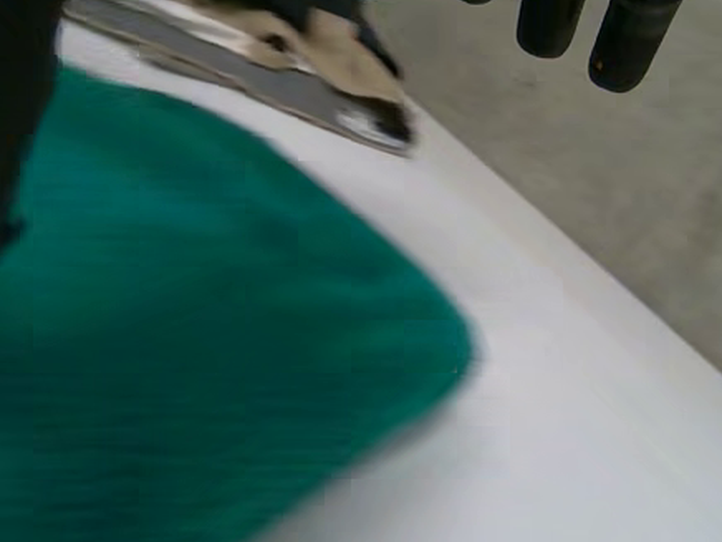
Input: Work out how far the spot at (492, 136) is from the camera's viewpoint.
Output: 29.9 inches
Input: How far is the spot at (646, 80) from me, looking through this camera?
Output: 25.7 inches
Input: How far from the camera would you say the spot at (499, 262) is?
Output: 19.2 inches
